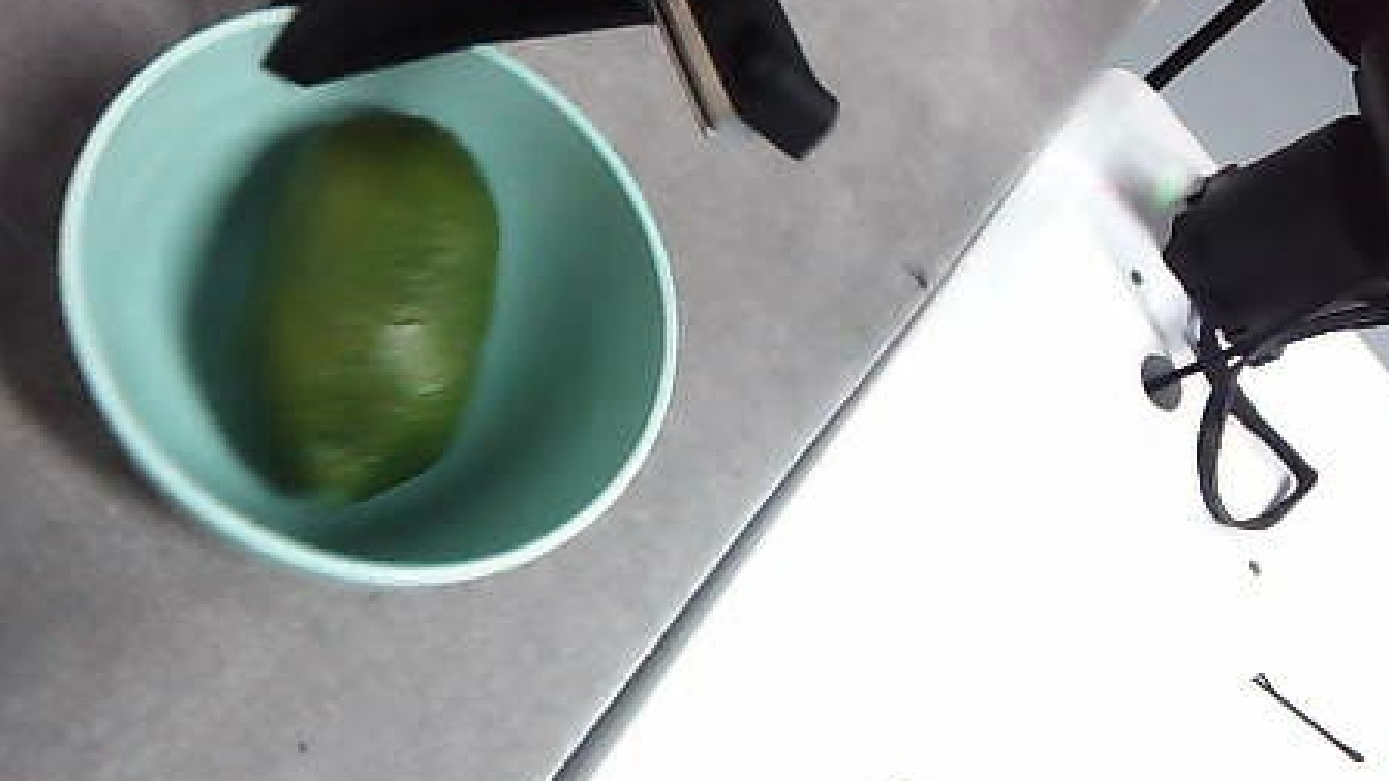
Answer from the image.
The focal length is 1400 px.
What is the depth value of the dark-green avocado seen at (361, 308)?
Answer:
11.1 inches
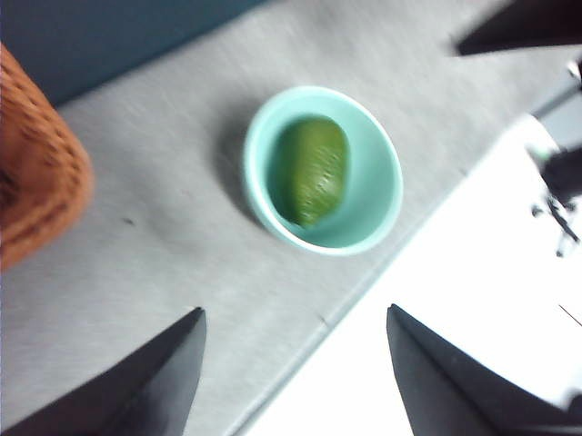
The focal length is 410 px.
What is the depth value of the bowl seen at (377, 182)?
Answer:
12.7 inches
